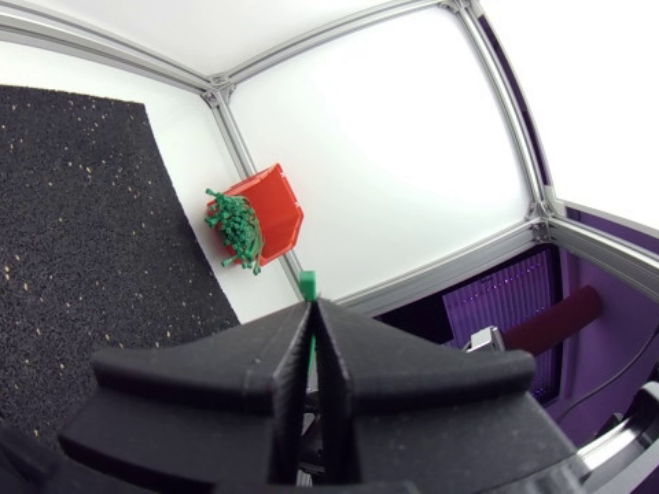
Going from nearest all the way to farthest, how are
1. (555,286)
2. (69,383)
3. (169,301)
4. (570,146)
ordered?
(69,383), (169,301), (570,146), (555,286)

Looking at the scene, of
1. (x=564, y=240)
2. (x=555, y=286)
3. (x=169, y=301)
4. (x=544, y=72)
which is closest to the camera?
(x=169, y=301)

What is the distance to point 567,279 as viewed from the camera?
2.358m

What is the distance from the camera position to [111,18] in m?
0.288

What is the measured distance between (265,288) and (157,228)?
13.51 inches

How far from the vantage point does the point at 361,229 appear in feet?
2.785

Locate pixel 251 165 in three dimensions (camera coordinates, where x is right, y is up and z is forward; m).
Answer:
(-0.209, 0.220, 0.803)

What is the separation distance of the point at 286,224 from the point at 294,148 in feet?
0.765

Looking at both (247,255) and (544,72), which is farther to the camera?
(544,72)

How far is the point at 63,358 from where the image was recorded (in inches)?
6.98

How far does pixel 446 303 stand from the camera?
2.726 m

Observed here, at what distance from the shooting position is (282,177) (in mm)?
704

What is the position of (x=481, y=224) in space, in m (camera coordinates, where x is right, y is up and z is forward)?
(0.439, 0.059, 0.823)

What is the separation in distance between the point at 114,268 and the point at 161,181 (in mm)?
186

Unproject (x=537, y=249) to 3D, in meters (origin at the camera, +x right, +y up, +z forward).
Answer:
(1.963, -0.056, 2.468)

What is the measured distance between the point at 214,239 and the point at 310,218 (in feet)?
1.152

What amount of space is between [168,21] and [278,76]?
393 mm

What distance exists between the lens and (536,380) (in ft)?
10.014

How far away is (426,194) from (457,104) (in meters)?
0.266

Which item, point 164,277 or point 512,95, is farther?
point 512,95

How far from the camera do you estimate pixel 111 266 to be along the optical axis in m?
0.275

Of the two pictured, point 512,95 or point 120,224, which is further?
point 512,95

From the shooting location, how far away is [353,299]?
2.872 feet
